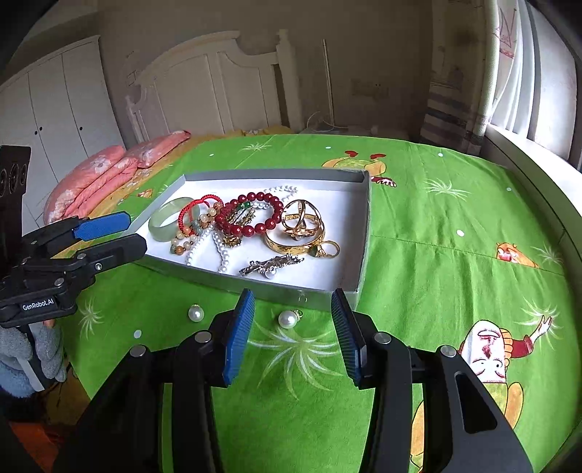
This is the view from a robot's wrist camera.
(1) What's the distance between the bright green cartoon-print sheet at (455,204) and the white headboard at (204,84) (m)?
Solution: 1.422 m.
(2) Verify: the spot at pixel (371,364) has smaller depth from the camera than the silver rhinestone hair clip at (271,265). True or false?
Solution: True.
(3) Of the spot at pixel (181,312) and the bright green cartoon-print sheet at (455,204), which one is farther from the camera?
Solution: The bright green cartoon-print sheet at (455,204).
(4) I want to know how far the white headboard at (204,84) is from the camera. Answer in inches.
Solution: 40.9 in.
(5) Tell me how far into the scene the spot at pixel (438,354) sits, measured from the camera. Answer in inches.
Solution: 2.5 in.
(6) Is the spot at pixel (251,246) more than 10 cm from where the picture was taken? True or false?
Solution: True.
